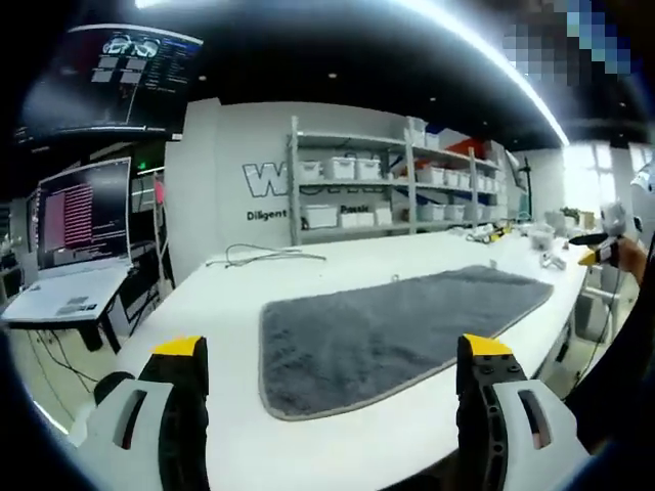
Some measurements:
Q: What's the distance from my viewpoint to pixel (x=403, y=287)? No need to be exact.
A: 53 centimeters
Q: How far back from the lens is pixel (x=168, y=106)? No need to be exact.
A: 34 centimeters
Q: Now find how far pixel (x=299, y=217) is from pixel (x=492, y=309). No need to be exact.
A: 212 centimeters
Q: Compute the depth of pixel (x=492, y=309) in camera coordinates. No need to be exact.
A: 35 centimeters
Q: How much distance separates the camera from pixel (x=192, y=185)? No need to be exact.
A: 223 centimeters
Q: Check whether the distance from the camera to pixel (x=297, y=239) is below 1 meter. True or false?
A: False
